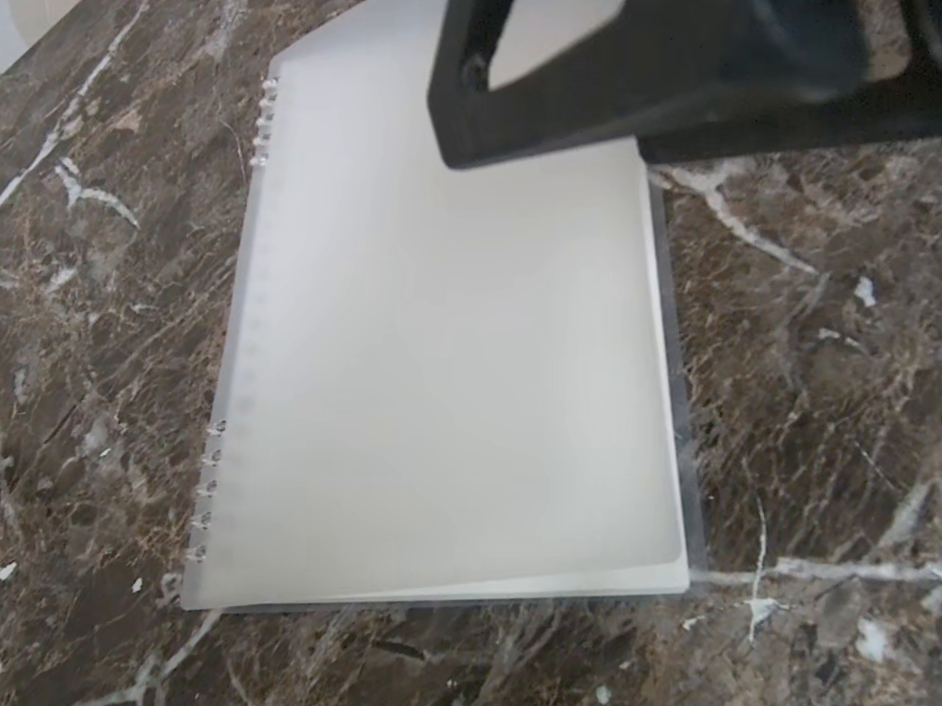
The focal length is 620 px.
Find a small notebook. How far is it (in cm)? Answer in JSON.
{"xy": [442, 449], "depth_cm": 19.6}
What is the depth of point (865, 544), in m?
0.16
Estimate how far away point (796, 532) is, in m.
0.17
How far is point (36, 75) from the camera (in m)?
0.33
